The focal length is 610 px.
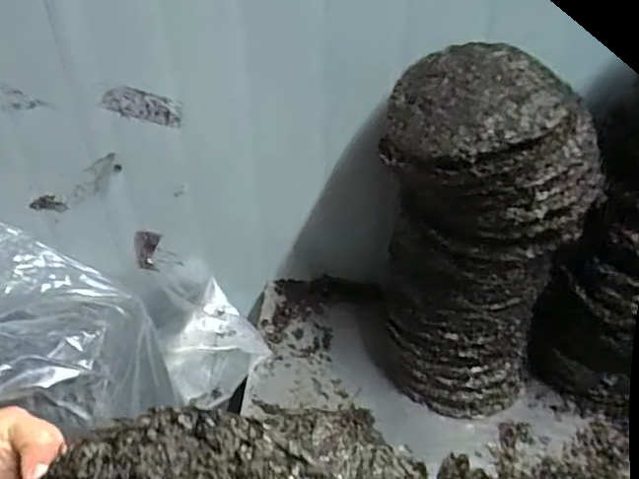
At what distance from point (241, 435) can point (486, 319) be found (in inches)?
20.55

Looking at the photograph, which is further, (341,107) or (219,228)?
(341,107)

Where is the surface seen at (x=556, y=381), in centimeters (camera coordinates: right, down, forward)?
(34.1, 20.5, 87.9)

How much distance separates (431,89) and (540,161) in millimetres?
154

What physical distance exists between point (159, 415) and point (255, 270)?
761mm

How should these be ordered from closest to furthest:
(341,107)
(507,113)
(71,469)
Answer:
1. (71,469)
2. (507,113)
3. (341,107)

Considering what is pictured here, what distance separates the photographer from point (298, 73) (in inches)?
42.06

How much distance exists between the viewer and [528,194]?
644mm

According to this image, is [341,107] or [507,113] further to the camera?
[341,107]

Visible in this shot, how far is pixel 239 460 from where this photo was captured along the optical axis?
1.078 ft

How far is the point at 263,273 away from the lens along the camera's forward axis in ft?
3.662

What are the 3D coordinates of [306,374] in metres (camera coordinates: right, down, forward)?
(-0.020, 0.200, 0.909)

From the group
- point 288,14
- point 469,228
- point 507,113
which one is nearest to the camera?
point 507,113

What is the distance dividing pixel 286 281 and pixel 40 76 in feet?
1.646

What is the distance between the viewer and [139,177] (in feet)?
3.105

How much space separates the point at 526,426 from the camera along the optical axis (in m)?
0.841

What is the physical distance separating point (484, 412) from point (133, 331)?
0.486 m

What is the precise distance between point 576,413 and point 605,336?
147 millimetres

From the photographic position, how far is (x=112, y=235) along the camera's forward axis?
3.360 ft

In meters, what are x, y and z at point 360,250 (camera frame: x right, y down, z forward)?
(0.063, 0.017, 0.942)

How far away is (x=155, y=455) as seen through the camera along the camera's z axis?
1.080ft

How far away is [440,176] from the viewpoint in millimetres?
637

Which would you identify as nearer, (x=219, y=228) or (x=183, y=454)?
(x=183, y=454)
